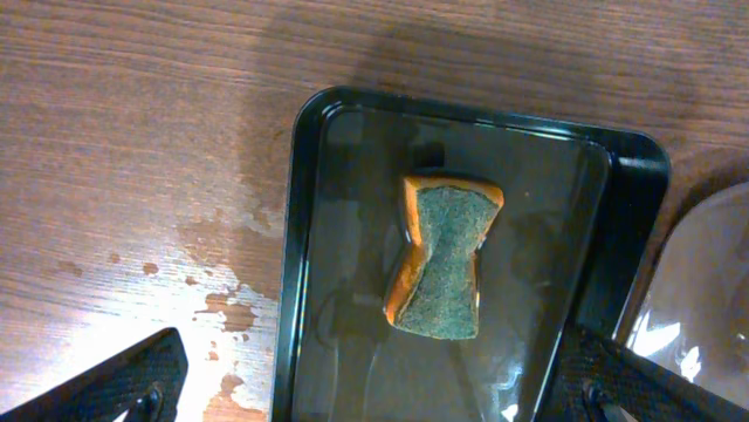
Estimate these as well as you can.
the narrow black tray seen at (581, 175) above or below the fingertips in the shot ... above
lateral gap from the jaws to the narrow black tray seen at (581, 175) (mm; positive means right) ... +123
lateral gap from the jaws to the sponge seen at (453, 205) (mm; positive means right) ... +42
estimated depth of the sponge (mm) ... 205
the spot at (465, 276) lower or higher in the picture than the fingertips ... higher
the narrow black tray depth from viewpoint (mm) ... 226
